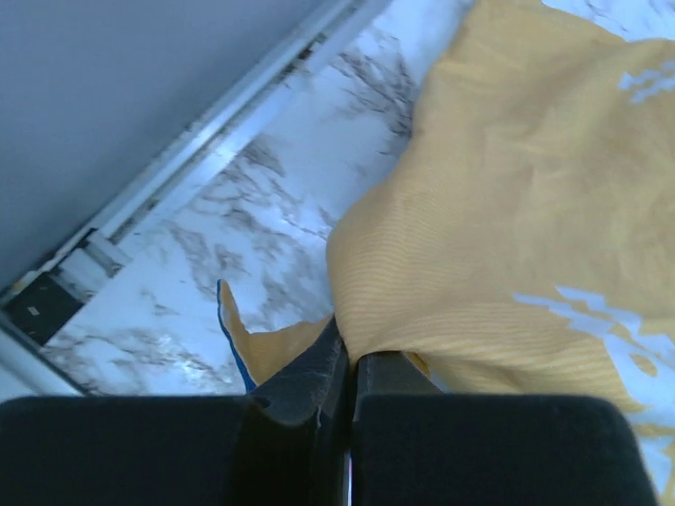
The distance from the camera to point (42, 463) is thirty-two millimetres.
Looking through the camera, point (290, 111) is about four hundred three millimetres away.
The picture puts point (138, 22) at a depth of two hundred seventy-nine millimetres.
The estimated distance from point (290, 111) to point (14, 247) is two hundred thirty-four millimetres.
The z-distance from the camera to point (198, 365) is three hundred seventy-five millimetres.
From the viewpoint of this photo, point (68, 322) is three hundred eighty-one millimetres away.
